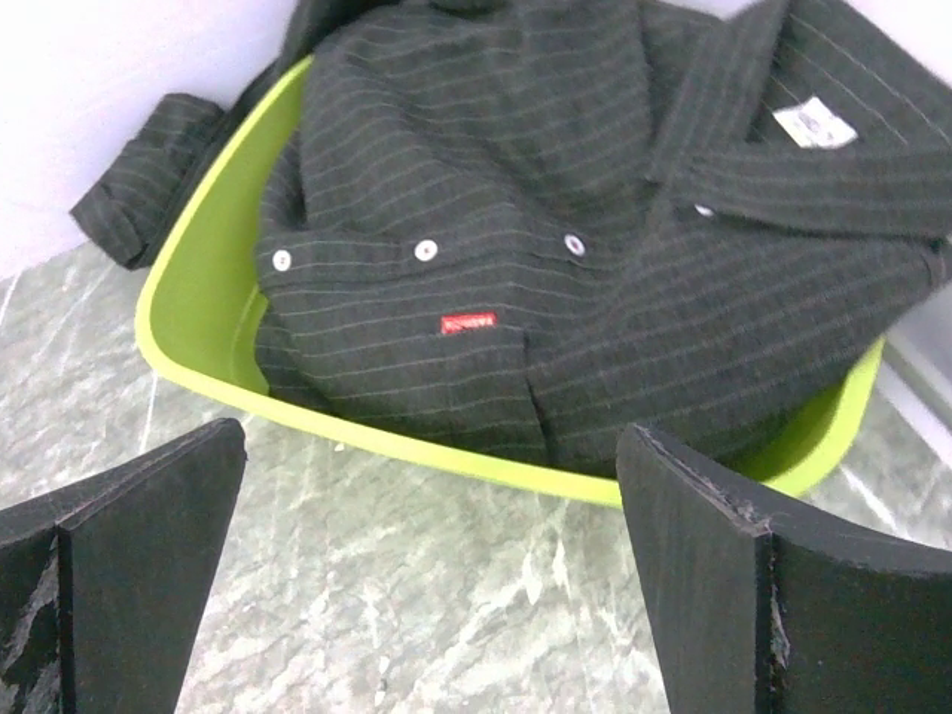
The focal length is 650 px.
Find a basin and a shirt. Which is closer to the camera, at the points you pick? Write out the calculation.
Basin: pixel (203, 283), depth ≈ 38.1 cm
Shirt: pixel (557, 253), depth ≈ 31.5 cm
Comparison: 31.5 < 38.1
Closer: shirt
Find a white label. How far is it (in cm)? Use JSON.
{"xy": [814, 122], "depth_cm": 29.9}
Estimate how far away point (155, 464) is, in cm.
11.1
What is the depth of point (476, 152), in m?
0.360
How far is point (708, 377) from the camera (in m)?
0.252
